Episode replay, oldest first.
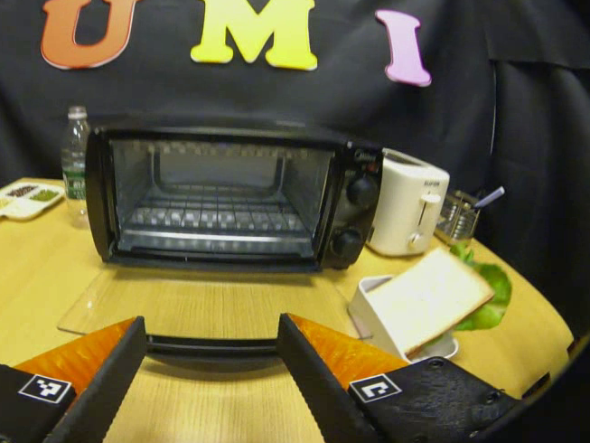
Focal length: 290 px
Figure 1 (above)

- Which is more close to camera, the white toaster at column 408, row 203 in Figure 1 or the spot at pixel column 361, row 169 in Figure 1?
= spot at pixel column 361, row 169 in Figure 1
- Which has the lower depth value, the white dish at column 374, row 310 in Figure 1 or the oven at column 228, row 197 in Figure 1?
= white dish
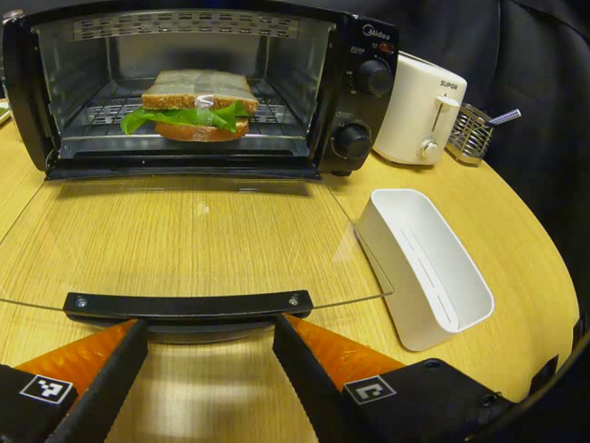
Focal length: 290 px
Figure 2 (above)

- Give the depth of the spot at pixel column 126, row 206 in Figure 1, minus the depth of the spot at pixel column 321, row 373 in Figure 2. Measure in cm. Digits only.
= 24.0
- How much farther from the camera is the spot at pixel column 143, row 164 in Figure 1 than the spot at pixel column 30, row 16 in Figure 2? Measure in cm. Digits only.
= 30.5
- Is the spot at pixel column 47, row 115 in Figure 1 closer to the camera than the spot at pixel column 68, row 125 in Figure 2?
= no
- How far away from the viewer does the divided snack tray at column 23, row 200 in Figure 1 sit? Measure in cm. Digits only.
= 38.5
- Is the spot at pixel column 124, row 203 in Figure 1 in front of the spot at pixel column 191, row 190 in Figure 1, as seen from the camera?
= yes
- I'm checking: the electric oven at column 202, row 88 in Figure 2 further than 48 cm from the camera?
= no
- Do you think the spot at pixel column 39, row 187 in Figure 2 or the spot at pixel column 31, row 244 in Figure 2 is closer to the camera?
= spot at pixel column 31, row 244 in Figure 2
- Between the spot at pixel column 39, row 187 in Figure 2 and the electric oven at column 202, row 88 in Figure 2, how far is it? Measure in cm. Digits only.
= 20.8
